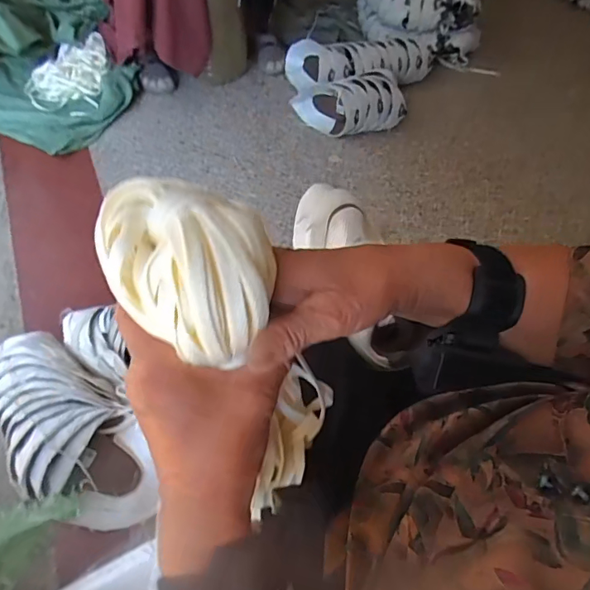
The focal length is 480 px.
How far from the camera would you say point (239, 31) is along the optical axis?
1537mm

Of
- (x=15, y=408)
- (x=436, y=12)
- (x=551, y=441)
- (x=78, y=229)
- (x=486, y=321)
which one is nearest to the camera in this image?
(x=551, y=441)

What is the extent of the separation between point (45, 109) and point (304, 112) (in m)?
0.746

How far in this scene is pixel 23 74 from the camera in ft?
5.042

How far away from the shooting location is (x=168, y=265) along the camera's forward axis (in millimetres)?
225

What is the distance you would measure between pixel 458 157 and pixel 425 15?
54.3 cm

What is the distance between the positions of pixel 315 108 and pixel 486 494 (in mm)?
1376

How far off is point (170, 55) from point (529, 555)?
156.7cm

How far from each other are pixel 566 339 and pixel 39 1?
189.7 centimetres

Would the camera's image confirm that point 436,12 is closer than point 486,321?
No

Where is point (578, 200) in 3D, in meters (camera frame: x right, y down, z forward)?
(0.833, -0.275, 1.378)

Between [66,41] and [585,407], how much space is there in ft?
5.698

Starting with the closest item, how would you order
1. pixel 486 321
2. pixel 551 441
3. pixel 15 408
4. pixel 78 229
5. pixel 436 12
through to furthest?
pixel 551 441 → pixel 486 321 → pixel 15 408 → pixel 78 229 → pixel 436 12

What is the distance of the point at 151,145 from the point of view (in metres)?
1.380

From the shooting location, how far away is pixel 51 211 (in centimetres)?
122.2

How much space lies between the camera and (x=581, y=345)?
0.299 m

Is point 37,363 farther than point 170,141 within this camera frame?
No

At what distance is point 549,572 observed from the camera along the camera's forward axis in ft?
0.645

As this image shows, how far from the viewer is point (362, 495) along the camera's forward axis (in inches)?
14.47

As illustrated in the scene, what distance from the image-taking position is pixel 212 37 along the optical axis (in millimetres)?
1488

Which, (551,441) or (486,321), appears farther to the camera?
(486,321)

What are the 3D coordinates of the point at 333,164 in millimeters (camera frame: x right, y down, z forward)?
(112, -371, 1375)

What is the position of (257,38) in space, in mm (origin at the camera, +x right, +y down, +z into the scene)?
(-118, -845, 1621)
